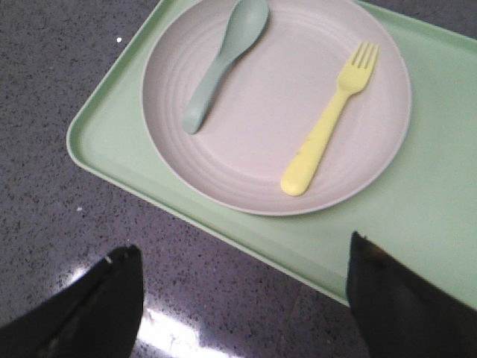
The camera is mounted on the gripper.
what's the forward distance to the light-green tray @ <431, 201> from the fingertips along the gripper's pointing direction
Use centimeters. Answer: approximately 17.3 cm
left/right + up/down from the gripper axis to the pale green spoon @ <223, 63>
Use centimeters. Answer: 1.7 cm left; 4.4 cm up
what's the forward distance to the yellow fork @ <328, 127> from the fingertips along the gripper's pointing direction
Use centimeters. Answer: approximately 20.9 cm
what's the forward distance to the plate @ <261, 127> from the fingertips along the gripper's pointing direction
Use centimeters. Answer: approximately 22.3 cm
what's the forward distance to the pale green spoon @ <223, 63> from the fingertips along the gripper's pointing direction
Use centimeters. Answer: approximately 26.6 cm
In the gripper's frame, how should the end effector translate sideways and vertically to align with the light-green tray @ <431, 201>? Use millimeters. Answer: 153 mm right; 57 mm down
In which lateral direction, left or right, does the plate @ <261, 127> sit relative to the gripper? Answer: right
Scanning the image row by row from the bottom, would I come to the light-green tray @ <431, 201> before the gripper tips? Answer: no
